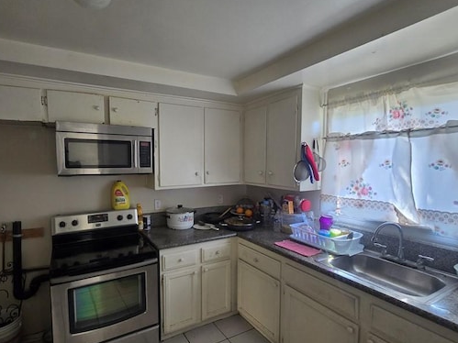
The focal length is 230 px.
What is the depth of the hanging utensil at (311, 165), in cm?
203.3
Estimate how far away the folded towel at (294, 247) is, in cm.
183.2
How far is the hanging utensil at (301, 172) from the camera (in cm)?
206.8
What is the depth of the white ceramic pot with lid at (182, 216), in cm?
240.8
